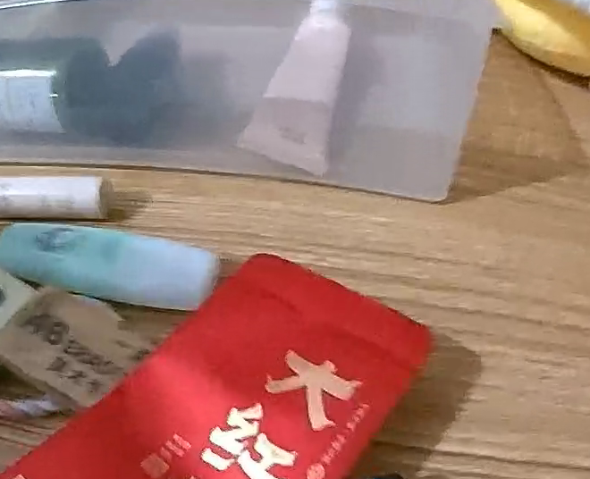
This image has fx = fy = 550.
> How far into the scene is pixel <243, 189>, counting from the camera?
Roughly 7.8in from the viewpoint.
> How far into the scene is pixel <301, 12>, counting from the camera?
Roughly 6.0in from the viewpoint.
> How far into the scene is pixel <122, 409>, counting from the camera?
Roughly 4.3in from the viewpoint.
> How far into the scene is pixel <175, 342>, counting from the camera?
Roughly 4.8in from the viewpoint.
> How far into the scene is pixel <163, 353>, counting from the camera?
Roughly 4.8in from the viewpoint.
